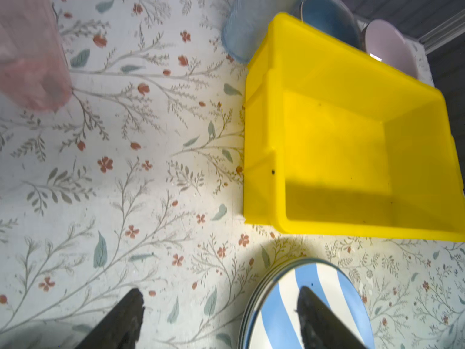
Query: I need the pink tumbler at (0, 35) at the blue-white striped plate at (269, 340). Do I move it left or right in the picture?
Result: Right
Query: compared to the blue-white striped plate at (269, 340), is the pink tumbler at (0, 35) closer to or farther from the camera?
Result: Closer
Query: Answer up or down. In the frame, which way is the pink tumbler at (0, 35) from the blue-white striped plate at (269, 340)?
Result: Up
